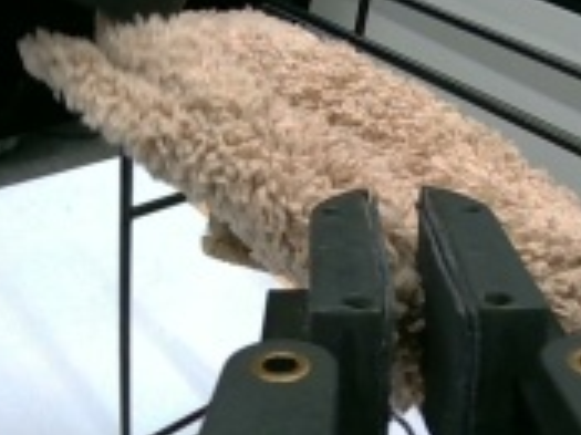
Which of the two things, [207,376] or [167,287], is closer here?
[207,376]

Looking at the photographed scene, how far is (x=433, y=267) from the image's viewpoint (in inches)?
3.56

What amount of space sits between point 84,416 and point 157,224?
192 mm

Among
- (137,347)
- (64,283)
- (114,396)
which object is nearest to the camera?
(114,396)

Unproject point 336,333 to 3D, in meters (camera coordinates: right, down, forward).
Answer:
(0.005, 0.012, 0.075)

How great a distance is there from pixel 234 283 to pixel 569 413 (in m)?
0.471

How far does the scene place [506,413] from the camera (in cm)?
7.7

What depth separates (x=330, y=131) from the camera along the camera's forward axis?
0.481 ft

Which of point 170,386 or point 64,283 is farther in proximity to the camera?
point 64,283

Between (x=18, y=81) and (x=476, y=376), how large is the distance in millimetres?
1747

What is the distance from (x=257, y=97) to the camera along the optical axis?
158mm

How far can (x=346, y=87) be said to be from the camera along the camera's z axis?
0.163 metres

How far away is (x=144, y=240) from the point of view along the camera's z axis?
0.555 metres

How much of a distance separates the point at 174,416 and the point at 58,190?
0.252 m

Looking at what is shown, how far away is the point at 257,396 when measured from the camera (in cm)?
6.3

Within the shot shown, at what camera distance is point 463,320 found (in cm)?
7.5

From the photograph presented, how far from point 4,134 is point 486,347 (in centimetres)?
179.0

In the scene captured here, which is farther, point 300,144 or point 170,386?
point 170,386

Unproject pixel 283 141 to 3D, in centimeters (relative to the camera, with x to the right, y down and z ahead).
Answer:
(-0.1, -1.5, 14.2)

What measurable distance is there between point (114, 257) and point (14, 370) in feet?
0.397

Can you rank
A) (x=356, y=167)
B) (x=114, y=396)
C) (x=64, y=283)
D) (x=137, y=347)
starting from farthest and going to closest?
(x=64, y=283) > (x=137, y=347) > (x=114, y=396) > (x=356, y=167)

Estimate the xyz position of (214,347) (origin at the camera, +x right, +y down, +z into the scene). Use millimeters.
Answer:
(-48, 83, 472)

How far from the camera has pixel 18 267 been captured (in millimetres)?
516
